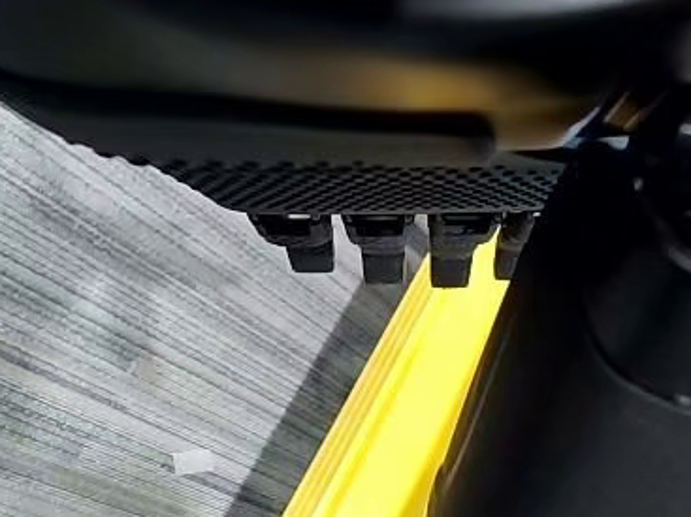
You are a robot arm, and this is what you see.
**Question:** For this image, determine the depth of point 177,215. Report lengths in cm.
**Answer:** 62.2 cm

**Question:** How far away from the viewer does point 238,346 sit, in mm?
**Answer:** 657 mm

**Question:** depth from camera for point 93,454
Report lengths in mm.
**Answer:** 585 mm

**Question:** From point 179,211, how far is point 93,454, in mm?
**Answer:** 257 mm

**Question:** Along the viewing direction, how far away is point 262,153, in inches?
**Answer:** 2.8 in

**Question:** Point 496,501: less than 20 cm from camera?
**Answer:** yes

